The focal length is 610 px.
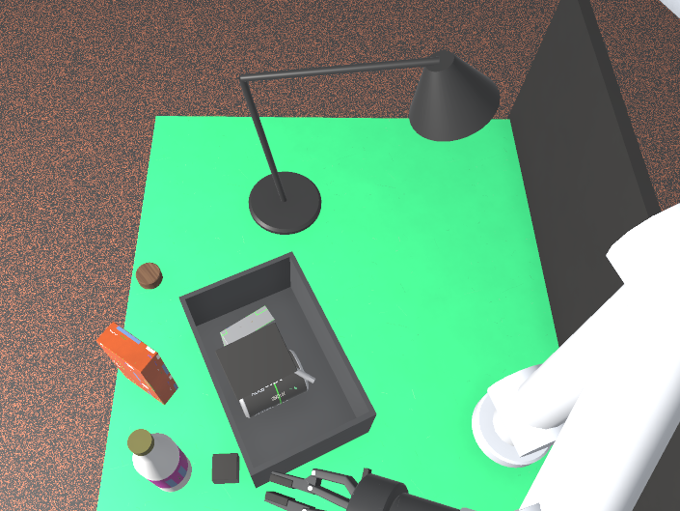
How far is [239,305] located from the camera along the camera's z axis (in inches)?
42.79

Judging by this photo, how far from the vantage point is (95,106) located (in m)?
2.163

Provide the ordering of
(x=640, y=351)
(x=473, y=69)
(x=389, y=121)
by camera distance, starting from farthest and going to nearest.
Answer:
(x=389, y=121), (x=473, y=69), (x=640, y=351)

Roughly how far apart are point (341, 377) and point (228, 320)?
0.768ft

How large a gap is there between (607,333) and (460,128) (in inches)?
14.81

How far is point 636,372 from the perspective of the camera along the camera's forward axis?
19.46 inches

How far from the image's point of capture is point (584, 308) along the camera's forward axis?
39.56 inches

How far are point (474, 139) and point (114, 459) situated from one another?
0.931 m

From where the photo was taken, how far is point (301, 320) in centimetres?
109.2

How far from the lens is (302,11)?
245.8 centimetres

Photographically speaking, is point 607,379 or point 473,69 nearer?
point 607,379

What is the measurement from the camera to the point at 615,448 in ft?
1.607

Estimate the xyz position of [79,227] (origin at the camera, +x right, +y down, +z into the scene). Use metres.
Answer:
(-0.833, -0.089, 1.927)

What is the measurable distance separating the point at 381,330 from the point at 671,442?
47.6 centimetres

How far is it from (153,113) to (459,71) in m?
1.589

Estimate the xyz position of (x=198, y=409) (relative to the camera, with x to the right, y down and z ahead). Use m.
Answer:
(-0.235, 0.254, 1.009)

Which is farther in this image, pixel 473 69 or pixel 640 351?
pixel 473 69

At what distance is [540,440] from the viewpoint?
86.4cm

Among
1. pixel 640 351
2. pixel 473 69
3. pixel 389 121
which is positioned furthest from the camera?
pixel 389 121

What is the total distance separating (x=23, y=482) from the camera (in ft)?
5.133

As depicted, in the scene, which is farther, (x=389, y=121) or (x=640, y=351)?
(x=389, y=121)

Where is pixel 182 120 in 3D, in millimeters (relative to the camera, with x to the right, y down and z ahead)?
(-337, -289, 1295)

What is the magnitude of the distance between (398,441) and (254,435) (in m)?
0.236
